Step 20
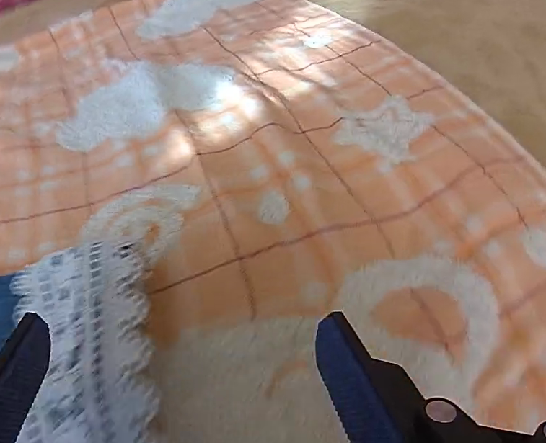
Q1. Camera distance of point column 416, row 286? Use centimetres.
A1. about 18.8 cm

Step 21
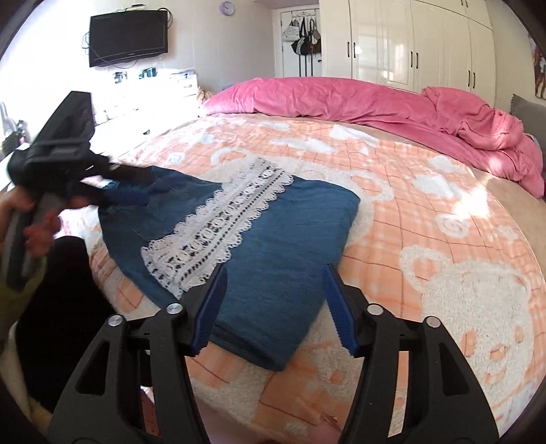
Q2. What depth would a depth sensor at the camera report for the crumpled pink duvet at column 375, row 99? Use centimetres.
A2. about 68.0 cm

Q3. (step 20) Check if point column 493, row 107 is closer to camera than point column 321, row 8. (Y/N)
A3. Y

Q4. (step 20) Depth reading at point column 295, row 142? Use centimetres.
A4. about 26.0 cm

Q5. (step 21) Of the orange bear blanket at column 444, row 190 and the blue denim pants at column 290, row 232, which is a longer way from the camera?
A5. the orange bear blanket

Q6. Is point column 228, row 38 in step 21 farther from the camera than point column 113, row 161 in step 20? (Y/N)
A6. Y

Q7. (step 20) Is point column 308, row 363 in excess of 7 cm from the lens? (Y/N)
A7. Y

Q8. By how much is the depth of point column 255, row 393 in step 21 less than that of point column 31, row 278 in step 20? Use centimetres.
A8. 8.7 cm

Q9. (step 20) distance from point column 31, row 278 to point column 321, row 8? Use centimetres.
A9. about 35.9 cm

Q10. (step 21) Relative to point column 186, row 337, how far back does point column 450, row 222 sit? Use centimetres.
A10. about 17.4 cm

